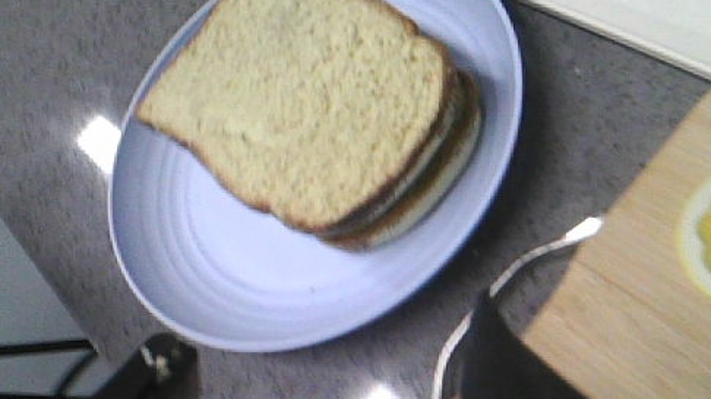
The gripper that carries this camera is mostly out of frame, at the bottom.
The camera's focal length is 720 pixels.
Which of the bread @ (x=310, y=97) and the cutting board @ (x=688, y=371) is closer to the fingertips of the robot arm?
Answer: the cutting board
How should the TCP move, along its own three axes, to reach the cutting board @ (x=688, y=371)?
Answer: right by 12.0 cm; down by 7.1 cm; forward by 10.5 cm
